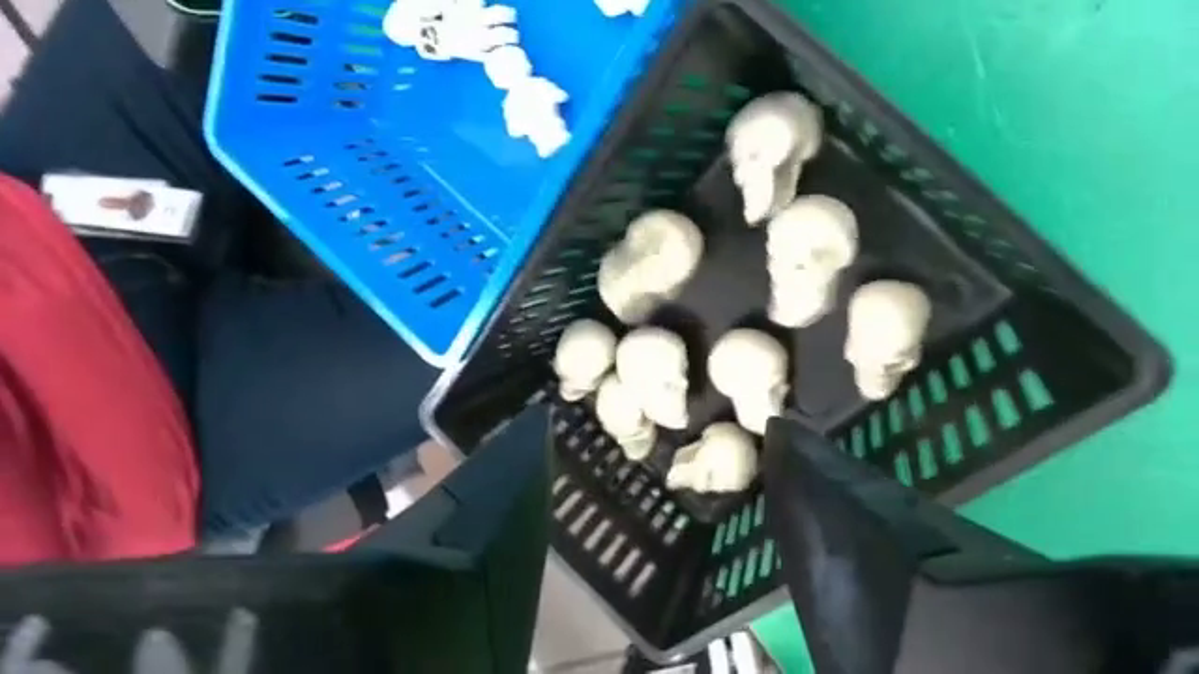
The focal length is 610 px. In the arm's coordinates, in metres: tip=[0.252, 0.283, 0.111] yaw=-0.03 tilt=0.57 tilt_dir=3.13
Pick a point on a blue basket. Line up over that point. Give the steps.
Blue basket: pixel (356, 169)
Spot straight below the gripper: (792, 320)
Error right in the picture ≈ -0.152 m
Error up in the picture ≈ 0.034 m
Picture right, in the arm's axes = (cos(yaw), sin(yaw)) = (cos(-0.03), sin(-0.03)) = (1.000, -0.030)
Picture up, in the arm's axes = (-sin(yaw), cos(yaw)) = (0.030, 1.000)
Move = error right * picture right + error up * picture up = -0.152 * (1.000, -0.030) + 0.034 * (0.030, 1.000) = (-0.151, 0.039) m
Goal = tip + move = (0.252, 0.283) + (-0.151, 0.039) = (0.101, 0.322) m
Length of the move = sqrt((-0.151)^2 + 0.039^2) = 0.156 m
Lined up before moving (within 0.02 m)? 0.156 >= 0.02, so no
